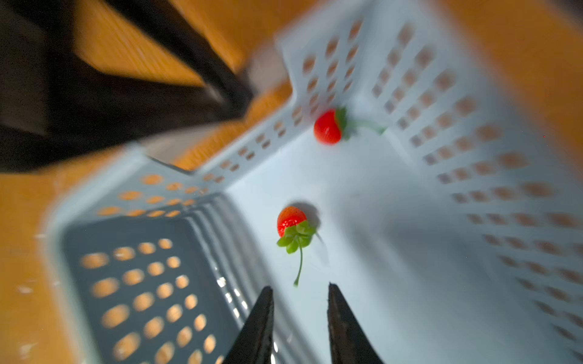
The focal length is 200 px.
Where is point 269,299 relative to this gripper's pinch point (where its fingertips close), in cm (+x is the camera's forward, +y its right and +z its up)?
(-0.9, -1.0, 0.4)

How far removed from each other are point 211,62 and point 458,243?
0.629ft

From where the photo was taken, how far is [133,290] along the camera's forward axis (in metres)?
0.121

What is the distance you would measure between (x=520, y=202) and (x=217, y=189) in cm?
19.0

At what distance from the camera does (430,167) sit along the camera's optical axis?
148mm

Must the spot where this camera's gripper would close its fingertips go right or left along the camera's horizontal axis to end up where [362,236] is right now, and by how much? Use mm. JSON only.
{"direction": "right", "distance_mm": 54}

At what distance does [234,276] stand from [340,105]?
0.158 m

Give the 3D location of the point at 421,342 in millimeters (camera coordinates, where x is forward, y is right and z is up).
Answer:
(148, 94, -109)

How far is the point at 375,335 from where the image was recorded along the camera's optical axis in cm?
15.2

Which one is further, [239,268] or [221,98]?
[239,268]

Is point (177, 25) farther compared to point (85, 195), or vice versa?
point (85, 195)

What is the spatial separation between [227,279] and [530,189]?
19.7cm

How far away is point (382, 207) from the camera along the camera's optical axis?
0.161 m

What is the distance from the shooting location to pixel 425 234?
0.509 ft

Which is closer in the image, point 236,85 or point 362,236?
point 236,85

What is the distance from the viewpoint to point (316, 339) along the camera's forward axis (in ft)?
0.514

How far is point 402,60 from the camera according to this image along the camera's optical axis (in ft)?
0.382

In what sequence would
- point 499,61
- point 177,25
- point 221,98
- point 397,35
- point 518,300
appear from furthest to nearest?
point 499,61, point 518,300, point 397,35, point 221,98, point 177,25

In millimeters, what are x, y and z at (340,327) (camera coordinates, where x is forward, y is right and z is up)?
(69, 16, -46)

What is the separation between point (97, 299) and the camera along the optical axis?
0.104m

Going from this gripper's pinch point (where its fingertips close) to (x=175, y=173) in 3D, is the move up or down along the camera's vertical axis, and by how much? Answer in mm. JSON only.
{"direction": "up", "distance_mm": 55}

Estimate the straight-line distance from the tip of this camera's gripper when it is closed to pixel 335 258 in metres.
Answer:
0.074

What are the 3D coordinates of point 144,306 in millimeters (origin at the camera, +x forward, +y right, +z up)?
(122, -88, -70)

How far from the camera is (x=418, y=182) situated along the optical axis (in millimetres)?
160

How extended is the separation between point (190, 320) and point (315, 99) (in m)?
0.168

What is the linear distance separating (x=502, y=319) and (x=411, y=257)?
6.8cm

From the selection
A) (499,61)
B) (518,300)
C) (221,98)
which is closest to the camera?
(221,98)
